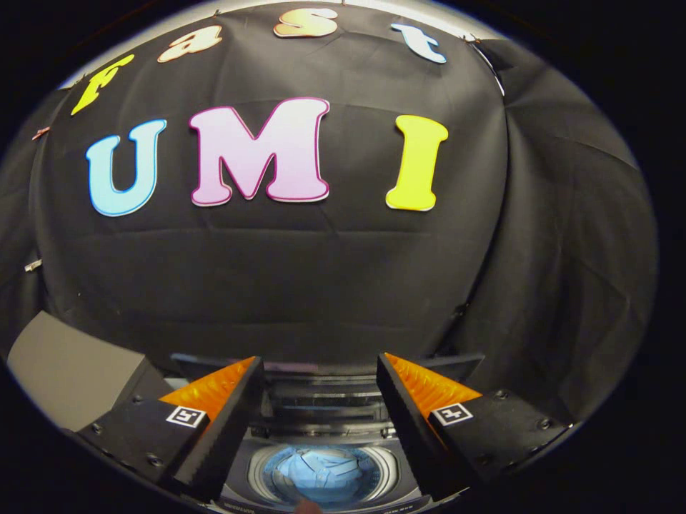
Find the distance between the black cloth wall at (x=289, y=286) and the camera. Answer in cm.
66.8 cm.
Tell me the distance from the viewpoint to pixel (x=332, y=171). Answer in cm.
55.6 cm.
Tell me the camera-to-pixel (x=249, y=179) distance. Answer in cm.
52.6 cm.
